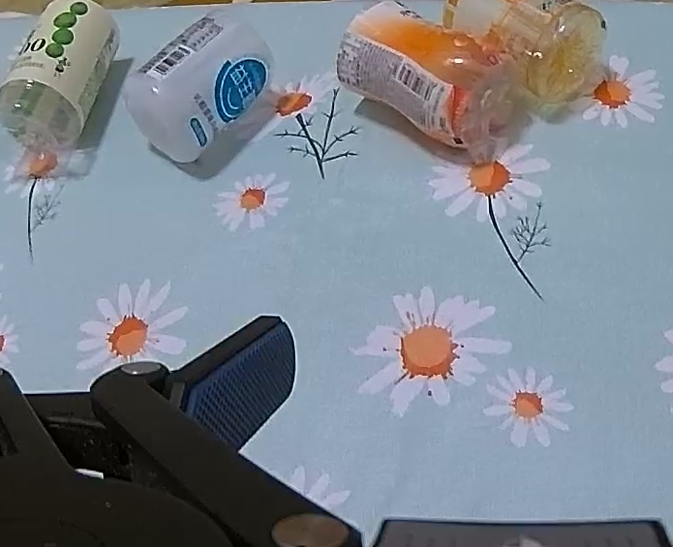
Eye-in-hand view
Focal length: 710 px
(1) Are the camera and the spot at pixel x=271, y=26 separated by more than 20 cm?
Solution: yes
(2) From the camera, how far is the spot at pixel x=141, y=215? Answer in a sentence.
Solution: The spot at pixel x=141, y=215 lies at roughly 39.6 cm from the camera.
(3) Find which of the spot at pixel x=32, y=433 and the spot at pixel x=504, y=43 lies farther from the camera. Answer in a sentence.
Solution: Given the spot at pixel x=32, y=433 and the spot at pixel x=504, y=43, the farther one from the lens is the spot at pixel x=504, y=43.
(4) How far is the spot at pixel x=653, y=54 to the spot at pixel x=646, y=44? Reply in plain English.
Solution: Straight-line distance, the spot at pixel x=653, y=54 to the spot at pixel x=646, y=44: 1.0 cm.
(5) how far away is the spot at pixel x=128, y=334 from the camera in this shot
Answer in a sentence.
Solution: Measured from the camera, the spot at pixel x=128, y=334 is 35.5 cm away.
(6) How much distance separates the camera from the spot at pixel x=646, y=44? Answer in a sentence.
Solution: The camera is separated from the spot at pixel x=646, y=44 by 39.4 cm.
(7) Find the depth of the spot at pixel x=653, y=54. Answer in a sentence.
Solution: Seen from the camera, the spot at pixel x=653, y=54 lies at a depth of 38.9 cm.
